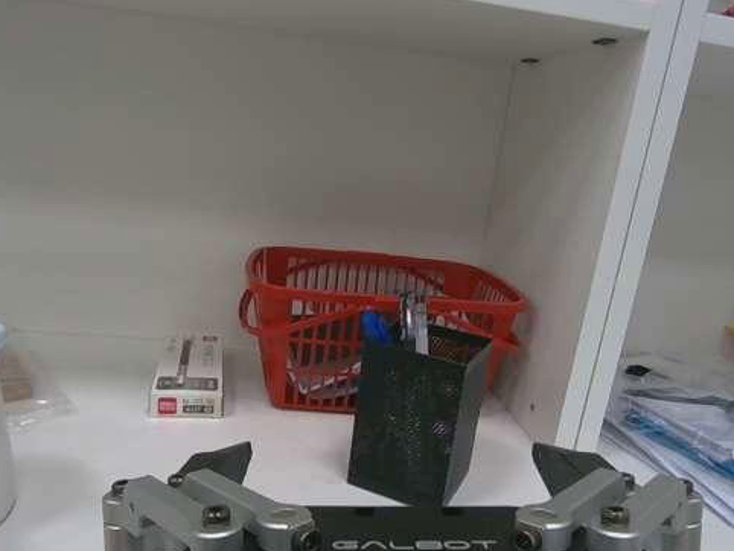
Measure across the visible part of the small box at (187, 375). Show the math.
Physical size ≈ 5.5 cm
Endpoints: (156, 375), (221, 375)
Apparent size = 221 - 156 = 65 px
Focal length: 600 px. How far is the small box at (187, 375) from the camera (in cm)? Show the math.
Distance = focal length × physical size / apparent size = 600 × 5.5 / 65 = 50.8 cm
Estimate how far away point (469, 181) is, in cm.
64.7
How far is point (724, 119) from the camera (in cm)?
66.5
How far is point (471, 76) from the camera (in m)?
0.612
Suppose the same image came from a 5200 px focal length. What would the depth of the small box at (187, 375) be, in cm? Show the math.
Distance = focal length × physical size / apparent size = 5200 × 5.5 / 65 = 440.0 cm
